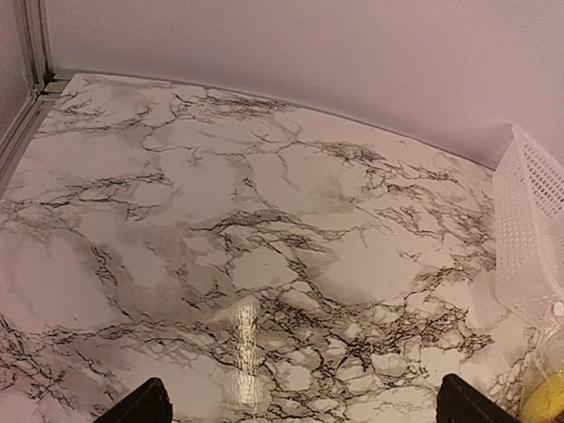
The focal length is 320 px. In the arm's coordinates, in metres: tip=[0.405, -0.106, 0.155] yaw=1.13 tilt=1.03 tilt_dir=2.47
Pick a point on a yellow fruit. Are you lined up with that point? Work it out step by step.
Yellow fruit: at (549, 399)
Where the gripper would land if it went straight down: (233, 405)
Offset right in the image ≈ 0.349 m
Offset up in the image ≈ -0.034 m
Image right, in the arm's axes = (cos(yaw), sin(yaw)) = (cos(1.13), sin(1.13)) = (0.427, 0.904)
Image up, in the arm's axes = (-sin(yaw), cos(yaw)) = (-0.904, 0.427)
Move = offset right × image right + offset up × image up = 0.349 × (0.427, 0.904) + (-0.034) × (-0.904, 0.427) = (0.180, 0.301) m
Goal = tip + move = (0.405, -0.106) + (0.180, 0.301) = (0.585, 0.195) m
Length of the move = √(0.180² + 0.301²) = 0.351 m
Lined up (within 0.02 m)? 0.351 ≥ 0.02, so no
